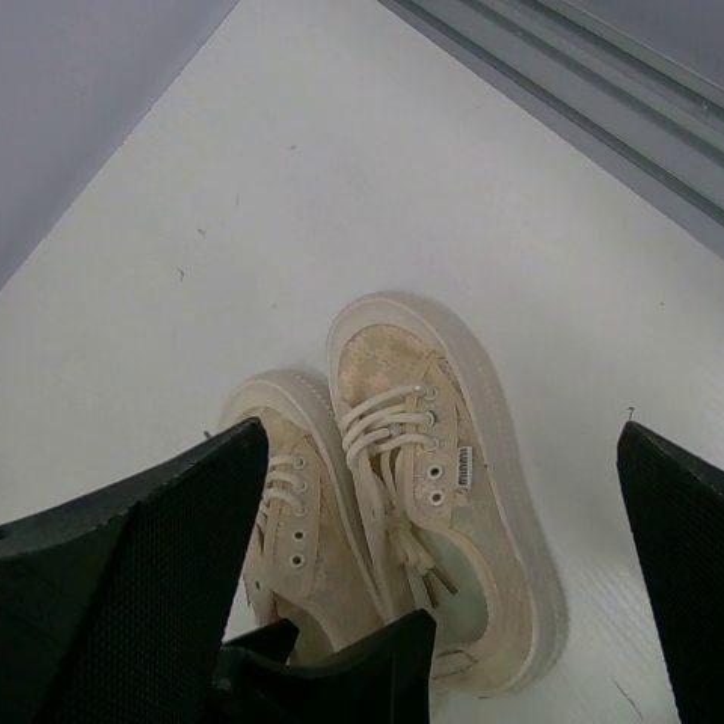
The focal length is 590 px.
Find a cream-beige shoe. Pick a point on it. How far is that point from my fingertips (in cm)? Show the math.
Where the fingertips would meet: at (438, 432), depth: about 14.9 cm
Cream-beige shoe: at (456, 542), depth: about 28.6 cm
Forward = object depth - fingertip depth = 28.6 - 14.9 = 13.7 cm
Right of the fingertips: about 0.6 cm
Down from the fingertips: about 7.0 cm
Distance = sqrt(forward^2 + right^2 + down^2) = sqrt(13.7^2 + 0.6^2 + 7.0^2) = 15.4 cm
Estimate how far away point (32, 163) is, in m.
0.60
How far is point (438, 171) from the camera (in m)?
0.43
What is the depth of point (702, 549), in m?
0.10
